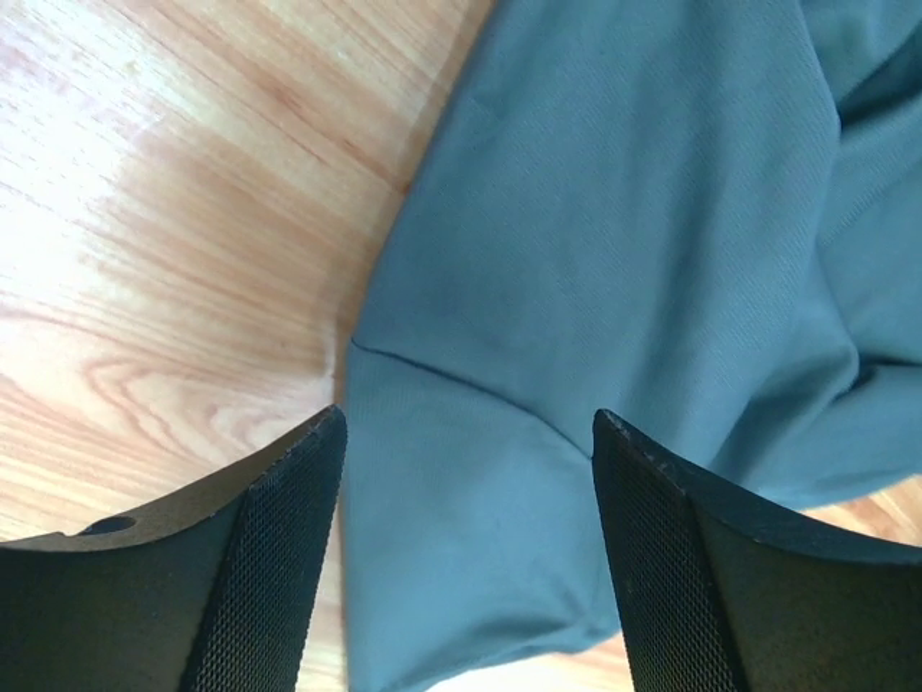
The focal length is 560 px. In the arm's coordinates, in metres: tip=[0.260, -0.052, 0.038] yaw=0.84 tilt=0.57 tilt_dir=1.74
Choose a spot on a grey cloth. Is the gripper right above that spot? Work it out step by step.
Grey cloth: pixel (657, 227)
Going straight down, the gripper lands at: (432, 379)
Gap right in the image ≈ 0.073 m
Gap up in the image ≈ 0.043 m
Image right, in the arm's axes = (cos(yaw), sin(yaw)) = (cos(0.84), sin(0.84)) = (0.667, 0.745)
Image up, in the arm's axes = (-sin(yaw), cos(yaw)) = (-0.745, 0.667)
Move = gap right × image right + gap up × image up = 0.073 × (0.667, 0.745) + 0.043 × (-0.745, 0.667) = (0.017, 0.083) m
Target = tip + move = (0.260, -0.052) + (0.017, 0.083) = (0.277, 0.031) m
Length of the move = √(0.017² + 0.083²) = 0.085 m
Lined up (within 0.02 m)? 0.085 ≥ 0.02, so no
